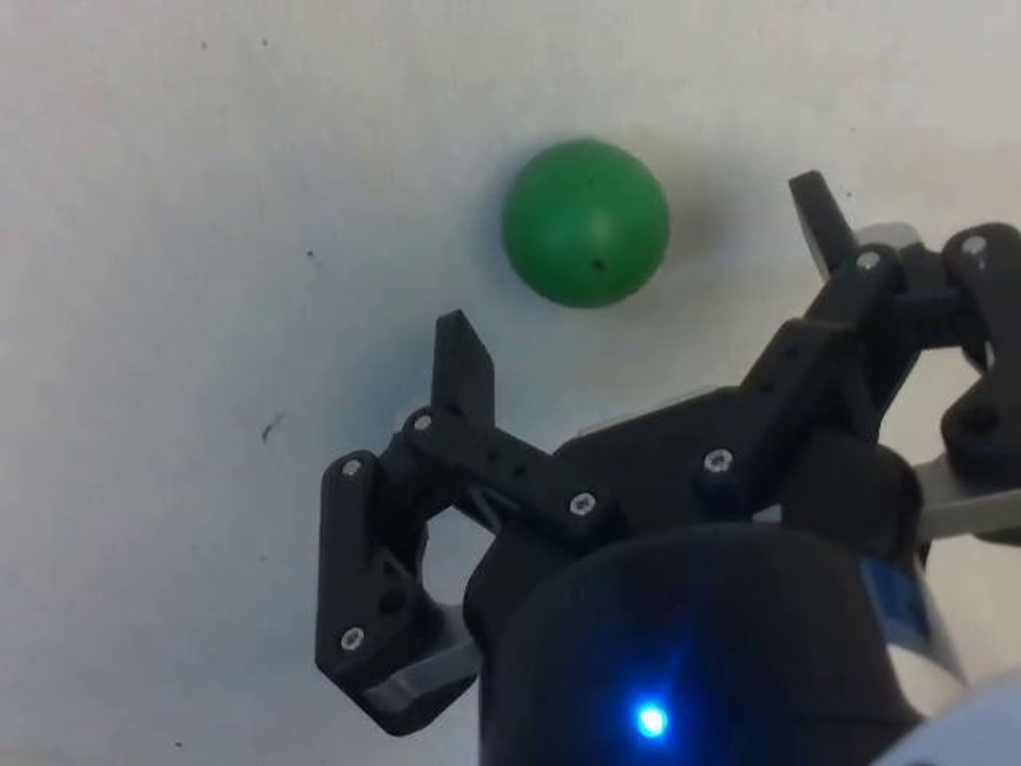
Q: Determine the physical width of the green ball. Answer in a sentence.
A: From the image, the width of the green ball is estimated at 4.4cm.
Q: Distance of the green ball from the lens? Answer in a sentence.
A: The green ball appears at a camera distance of 24.1cm.
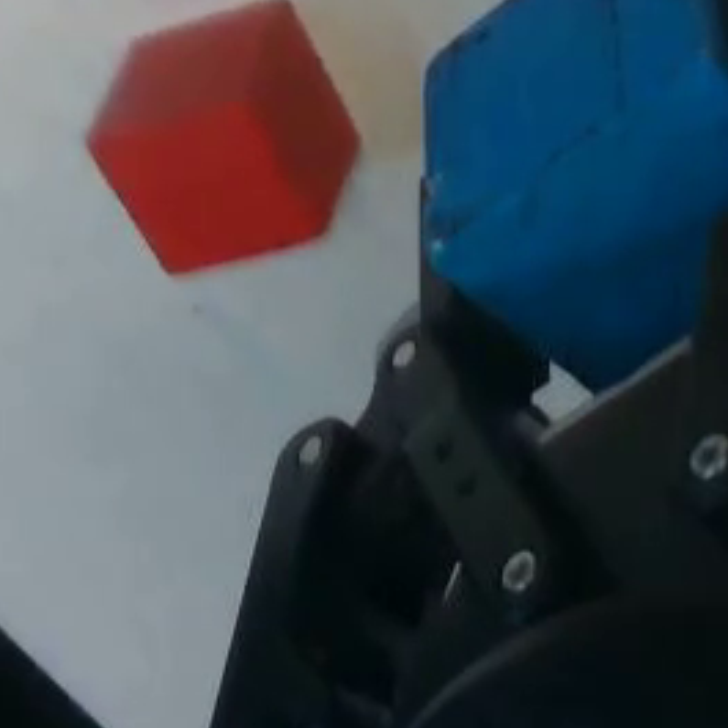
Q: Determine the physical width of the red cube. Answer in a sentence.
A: From the image, the width of the red cube is estimated at 6.7cm.
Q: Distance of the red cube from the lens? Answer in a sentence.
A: The red cube appears at a camera distance of 42.1cm.
